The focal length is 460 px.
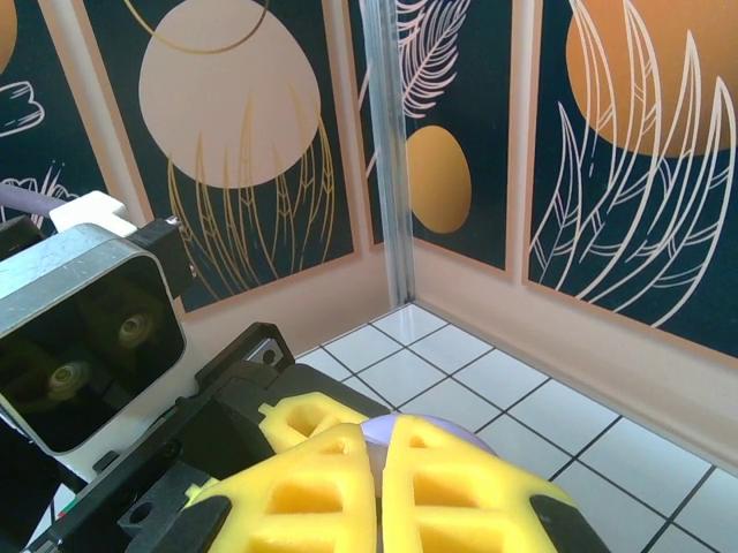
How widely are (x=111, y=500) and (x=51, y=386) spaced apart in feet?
0.132

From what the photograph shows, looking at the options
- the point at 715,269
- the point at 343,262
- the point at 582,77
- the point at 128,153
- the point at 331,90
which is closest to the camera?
the point at 715,269

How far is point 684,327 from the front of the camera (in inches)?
19.57

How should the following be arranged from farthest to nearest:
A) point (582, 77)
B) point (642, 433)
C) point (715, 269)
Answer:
point (642, 433) → point (582, 77) → point (715, 269)

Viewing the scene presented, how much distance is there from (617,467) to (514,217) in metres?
0.335

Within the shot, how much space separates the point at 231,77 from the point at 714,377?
27.35 inches

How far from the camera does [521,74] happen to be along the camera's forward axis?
1.822ft

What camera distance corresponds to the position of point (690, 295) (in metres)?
0.481

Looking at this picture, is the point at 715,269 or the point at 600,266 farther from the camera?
the point at 600,266

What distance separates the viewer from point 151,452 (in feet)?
0.432

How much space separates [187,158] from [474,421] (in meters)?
0.520

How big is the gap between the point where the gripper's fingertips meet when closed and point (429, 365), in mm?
609

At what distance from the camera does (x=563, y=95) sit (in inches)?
20.48

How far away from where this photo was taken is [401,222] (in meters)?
0.845

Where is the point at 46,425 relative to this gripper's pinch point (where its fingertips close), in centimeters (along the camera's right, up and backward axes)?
(-7.9, 0.0, -1.4)

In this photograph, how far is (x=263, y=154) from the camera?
2.237ft

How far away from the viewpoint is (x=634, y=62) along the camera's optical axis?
1.470 feet

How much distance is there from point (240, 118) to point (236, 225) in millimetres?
155

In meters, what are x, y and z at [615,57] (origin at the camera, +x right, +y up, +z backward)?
(0.252, 0.230, -0.461)

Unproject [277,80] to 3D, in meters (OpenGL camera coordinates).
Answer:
(-0.133, 0.293, -0.658)

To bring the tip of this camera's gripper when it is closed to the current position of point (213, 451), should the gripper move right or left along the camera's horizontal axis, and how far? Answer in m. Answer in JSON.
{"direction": "left", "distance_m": 0.051}

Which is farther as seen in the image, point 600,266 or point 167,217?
point 167,217

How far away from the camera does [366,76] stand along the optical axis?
736mm

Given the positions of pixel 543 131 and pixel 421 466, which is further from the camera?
pixel 543 131

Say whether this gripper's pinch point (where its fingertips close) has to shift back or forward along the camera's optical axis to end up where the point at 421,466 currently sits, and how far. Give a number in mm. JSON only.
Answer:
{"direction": "back", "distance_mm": 22}

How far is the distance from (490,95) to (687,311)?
1.162ft

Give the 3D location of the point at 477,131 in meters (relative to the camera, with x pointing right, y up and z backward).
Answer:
(0.155, 0.212, -0.643)
